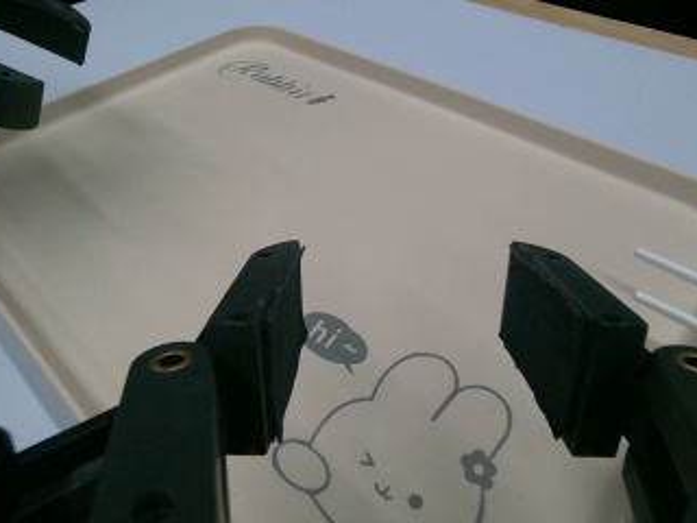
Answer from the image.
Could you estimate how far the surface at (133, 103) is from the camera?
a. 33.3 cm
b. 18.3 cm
a. 33.3 cm
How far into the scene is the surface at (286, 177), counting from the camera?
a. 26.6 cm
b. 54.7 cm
a. 26.6 cm
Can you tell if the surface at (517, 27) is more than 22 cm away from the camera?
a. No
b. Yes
b. Yes
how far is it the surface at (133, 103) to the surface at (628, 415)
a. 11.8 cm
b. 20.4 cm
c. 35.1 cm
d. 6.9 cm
c. 35.1 cm
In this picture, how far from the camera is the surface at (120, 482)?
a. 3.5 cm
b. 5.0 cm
b. 5.0 cm
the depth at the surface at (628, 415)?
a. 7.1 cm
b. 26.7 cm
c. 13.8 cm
a. 7.1 cm
